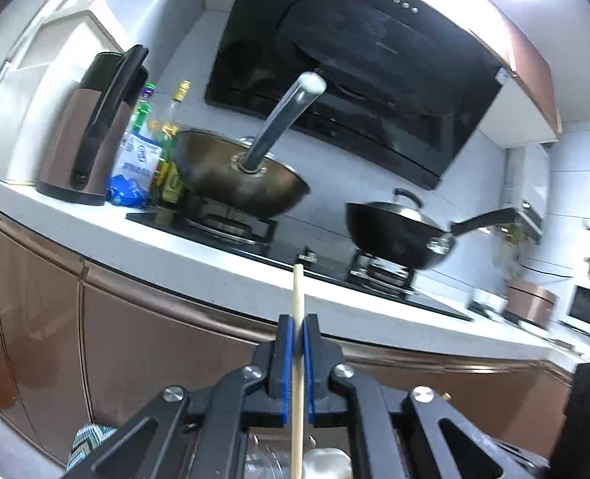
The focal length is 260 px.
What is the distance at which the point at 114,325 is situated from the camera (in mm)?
254

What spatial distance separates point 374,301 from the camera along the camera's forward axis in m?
0.352

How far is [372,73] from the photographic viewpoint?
51.9cm

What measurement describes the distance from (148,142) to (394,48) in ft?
2.151

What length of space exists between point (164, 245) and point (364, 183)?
29.84 inches

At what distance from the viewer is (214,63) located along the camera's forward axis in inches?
24.88

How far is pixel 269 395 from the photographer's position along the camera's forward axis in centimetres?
7.1

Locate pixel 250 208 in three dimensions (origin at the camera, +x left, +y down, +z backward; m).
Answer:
(0.091, -0.064, -0.521)

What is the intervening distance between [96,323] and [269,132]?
343mm

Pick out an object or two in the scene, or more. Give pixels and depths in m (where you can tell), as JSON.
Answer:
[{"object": "counter", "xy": [226, 272], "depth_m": 0.263}, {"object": "wooden chopstick", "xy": [297, 308]}, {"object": "black wok", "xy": [397, 231], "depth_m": 0.526}, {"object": "brass-coloured wok", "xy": [235, 182], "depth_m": 0.444}]

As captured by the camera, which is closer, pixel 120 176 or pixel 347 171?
pixel 120 176

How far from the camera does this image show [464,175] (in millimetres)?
947

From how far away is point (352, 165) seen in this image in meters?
0.864

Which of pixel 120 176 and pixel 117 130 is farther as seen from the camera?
pixel 120 176

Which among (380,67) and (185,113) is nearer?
(380,67)

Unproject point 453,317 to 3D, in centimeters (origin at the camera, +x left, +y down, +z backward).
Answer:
(-32.6, 15.6, -43.6)

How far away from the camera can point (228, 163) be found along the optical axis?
412 mm

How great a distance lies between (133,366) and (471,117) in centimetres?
107.0
